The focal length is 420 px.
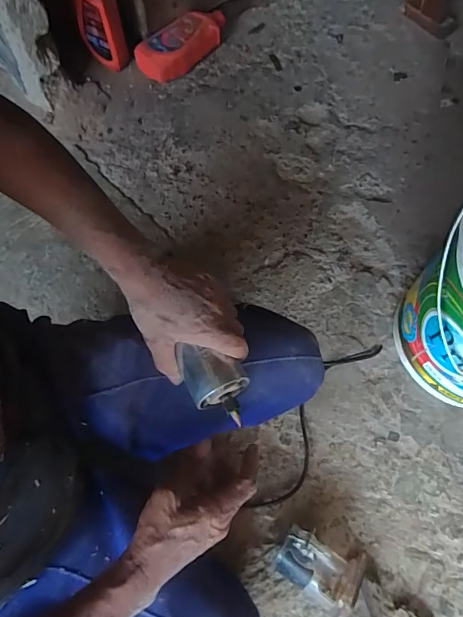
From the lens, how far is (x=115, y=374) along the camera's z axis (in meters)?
0.460

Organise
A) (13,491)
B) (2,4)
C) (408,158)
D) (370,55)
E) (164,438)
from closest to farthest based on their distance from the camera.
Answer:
(13,491), (164,438), (2,4), (408,158), (370,55)

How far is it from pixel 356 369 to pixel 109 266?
0.529 m

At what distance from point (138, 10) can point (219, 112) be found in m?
0.288

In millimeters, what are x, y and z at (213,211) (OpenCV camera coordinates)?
(-39, -207, 890)

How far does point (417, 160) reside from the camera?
95.1 centimetres

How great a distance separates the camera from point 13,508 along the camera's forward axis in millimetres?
373

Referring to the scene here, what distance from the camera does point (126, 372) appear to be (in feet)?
1.513

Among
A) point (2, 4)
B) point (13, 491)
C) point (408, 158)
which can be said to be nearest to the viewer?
point (13, 491)

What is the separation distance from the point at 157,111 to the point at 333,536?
952mm

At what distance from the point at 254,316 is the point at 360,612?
1.617 ft

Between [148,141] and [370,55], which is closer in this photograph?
[148,141]

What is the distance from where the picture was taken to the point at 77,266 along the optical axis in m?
0.834

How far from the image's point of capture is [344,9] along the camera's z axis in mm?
1113

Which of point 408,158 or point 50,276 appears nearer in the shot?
point 50,276

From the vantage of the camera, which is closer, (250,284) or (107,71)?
(250,284)

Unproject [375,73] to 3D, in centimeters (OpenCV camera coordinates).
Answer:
(35.7, -58.2, 103.7)

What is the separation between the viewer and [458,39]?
1084mm

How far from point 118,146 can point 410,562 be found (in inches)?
38.66

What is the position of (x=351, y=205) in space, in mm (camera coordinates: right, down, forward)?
(260, -221, 906)

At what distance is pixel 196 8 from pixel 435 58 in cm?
61.2

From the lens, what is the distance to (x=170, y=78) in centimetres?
99.9

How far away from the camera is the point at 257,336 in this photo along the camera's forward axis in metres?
0.533
